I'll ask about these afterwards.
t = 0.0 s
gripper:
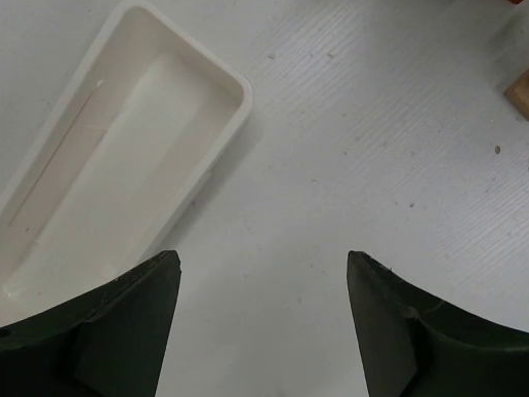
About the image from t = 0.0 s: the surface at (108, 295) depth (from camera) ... 0.099 m.
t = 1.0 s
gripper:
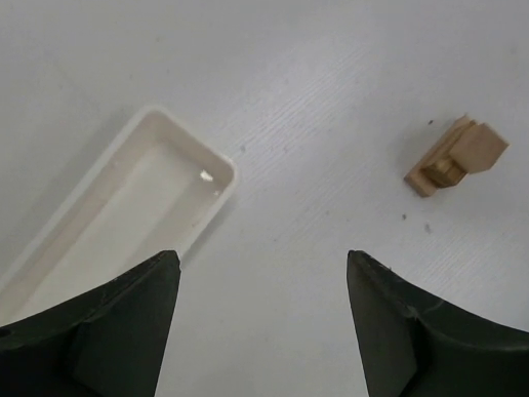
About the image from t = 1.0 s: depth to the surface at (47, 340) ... 0.070 m.
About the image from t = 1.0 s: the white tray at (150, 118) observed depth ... 0.330 m.
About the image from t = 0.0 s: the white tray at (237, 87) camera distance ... 0.252 m.
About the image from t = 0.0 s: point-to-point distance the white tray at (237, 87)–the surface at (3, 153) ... 0.206 m.
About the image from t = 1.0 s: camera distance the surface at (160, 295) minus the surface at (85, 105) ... -0.253 m.
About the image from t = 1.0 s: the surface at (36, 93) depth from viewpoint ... 0.377 m.
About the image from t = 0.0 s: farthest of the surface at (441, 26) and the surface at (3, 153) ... The surface at (3, 153).
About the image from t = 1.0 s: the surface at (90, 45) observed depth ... 0.386 m.
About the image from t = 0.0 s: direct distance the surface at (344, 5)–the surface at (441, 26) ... 0.068 m.
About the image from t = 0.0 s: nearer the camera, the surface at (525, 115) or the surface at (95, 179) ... The surface at (525, 115).
